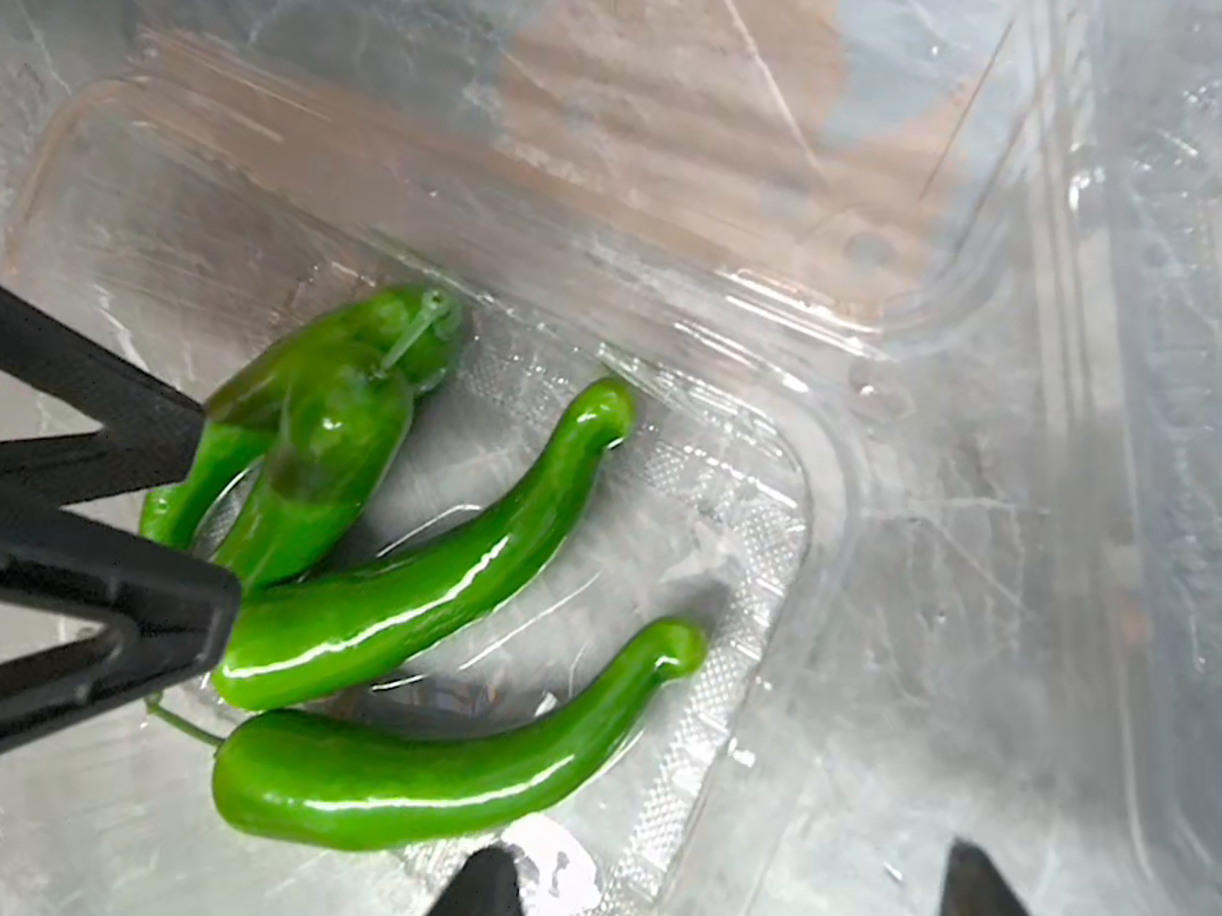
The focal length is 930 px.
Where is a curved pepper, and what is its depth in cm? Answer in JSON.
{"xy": [323, 782], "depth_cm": 18.1}
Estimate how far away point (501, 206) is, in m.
0.211
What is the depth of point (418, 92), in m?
0.224
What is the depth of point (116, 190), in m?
0.249
